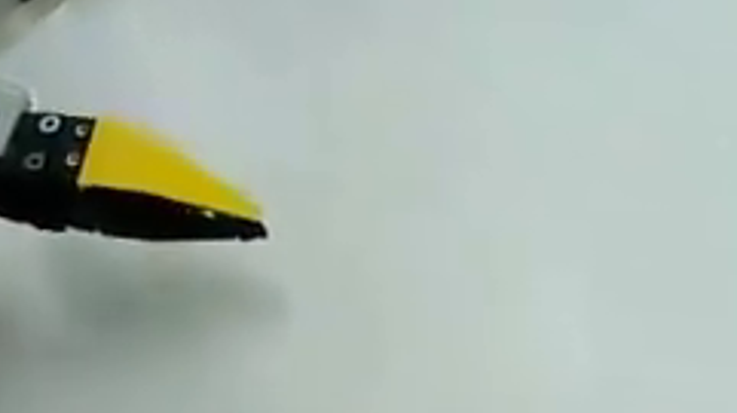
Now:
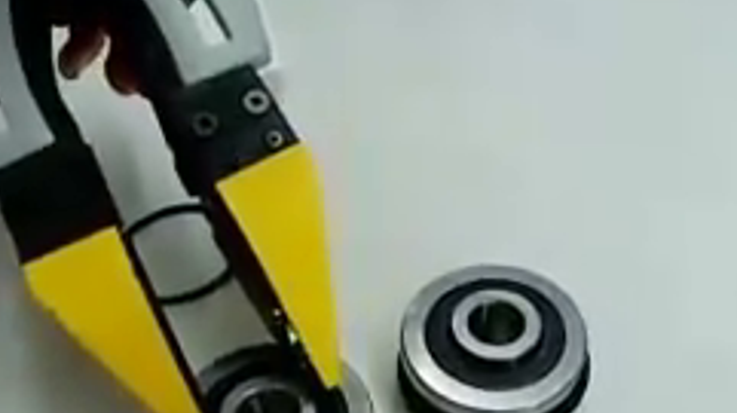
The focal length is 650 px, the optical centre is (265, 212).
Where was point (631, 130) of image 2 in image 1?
[720, 97]
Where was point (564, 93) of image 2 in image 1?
[615, 73]
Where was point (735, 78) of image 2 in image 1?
out of view
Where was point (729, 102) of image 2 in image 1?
out of view
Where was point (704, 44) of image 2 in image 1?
out of view
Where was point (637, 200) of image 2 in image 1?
out of view
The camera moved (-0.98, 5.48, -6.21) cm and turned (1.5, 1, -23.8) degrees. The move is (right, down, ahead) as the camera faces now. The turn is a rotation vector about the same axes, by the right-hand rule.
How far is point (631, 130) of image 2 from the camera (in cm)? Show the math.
Match in image 1: (720, 97)
Lens distortion: too large to triangulate
Estimated depth ≈ 20.9 cm
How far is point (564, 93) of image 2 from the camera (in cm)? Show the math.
Match in image 1: (615, 73)
Lens distortion: too large to triangulate
Estimated depth ≈ 23.4 cm
